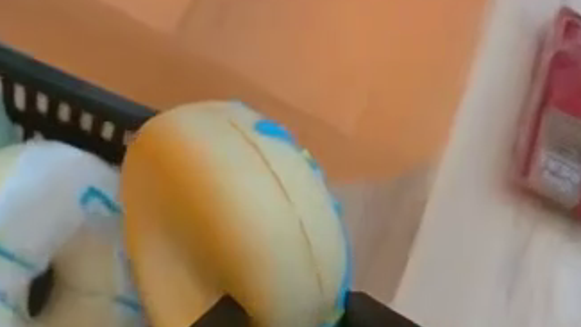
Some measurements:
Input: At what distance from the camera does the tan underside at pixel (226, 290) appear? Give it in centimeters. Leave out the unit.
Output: 10.2
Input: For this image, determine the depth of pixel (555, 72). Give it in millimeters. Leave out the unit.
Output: 294
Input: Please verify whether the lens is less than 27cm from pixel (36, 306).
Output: yes
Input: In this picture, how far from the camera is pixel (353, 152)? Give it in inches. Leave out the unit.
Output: 10.0
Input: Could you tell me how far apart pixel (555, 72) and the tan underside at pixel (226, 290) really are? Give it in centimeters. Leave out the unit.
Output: 24.6
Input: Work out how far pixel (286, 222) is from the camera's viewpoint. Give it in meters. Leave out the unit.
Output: 0.098
